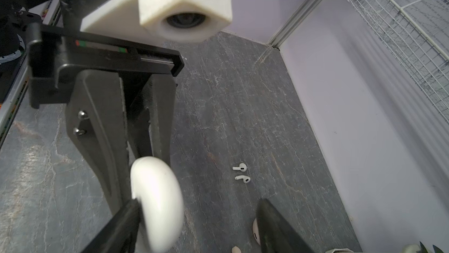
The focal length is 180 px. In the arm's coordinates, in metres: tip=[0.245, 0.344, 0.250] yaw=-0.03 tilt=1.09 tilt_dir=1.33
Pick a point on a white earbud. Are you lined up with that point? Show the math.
White earbud: at (236, 252)
Going straight down, the gripper lands at: (135, 226)
Offset right in the image ≈ 0.168 m
Offset up in the image ≈ -0.034 m
Image right, in the arm's axes = (cos(yaw), sin(yaw)) = (cos(-0.03), sin(-0.03)) = (1.000, -0.030)
Image up, in the arm's axes = (-sin(yaw), cos(yaw)) = (0.030, 1.000)
Move = offset right × image right + offset up × image up = 0.168 × (1.000, -0.030) + (-0.034) × (0.030, 1.000) = (0.167, -0.039) m
New position = tip + move = (0.245, 0.344) + (0.167, -0.039) = (0.412, 0.305) m
Length of the move = √(0.167² + (-0.039)²) = 0.171 m
Lined up (within 0.02 m)? 0.171 ≥ 0.02, so no
